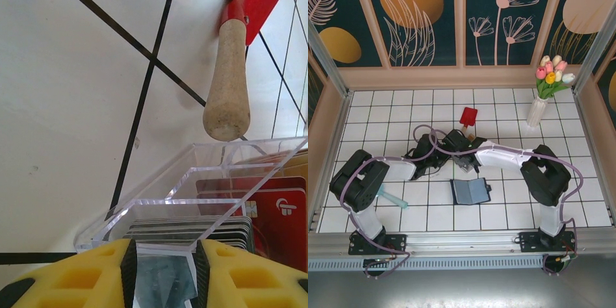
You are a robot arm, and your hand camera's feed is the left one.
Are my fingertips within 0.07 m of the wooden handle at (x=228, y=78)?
no
